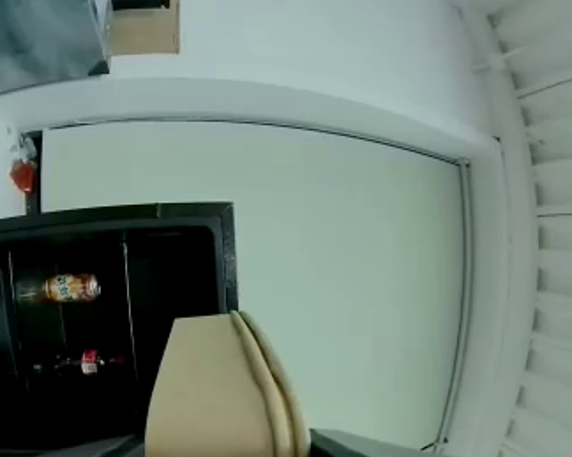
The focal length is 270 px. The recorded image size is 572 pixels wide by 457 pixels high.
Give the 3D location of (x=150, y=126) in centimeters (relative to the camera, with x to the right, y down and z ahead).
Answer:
(-48.9, -41.8, 95.0)

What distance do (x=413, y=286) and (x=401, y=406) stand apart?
0.701m

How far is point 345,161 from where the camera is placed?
1283mm

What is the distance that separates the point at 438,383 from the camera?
1462 mm

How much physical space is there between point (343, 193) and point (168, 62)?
2.810 ft

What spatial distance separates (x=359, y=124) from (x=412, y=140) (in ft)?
1.146

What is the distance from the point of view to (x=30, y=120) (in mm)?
718

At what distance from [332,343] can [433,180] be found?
1066 mm

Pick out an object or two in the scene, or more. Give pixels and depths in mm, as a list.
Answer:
- mini fridge (4, 332): 399 mm

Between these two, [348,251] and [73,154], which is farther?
[348,251]

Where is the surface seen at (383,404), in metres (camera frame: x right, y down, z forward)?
(0.592, 0.922, 1.265)

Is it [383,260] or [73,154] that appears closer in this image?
[73,154]

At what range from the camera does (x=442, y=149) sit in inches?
58.28

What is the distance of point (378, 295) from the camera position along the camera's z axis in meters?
1.285

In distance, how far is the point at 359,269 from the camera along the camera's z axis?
1.249m

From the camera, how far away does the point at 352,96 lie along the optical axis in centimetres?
105.6

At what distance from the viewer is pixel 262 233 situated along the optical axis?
1075 mm

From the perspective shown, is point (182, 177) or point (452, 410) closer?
point (182, 177)
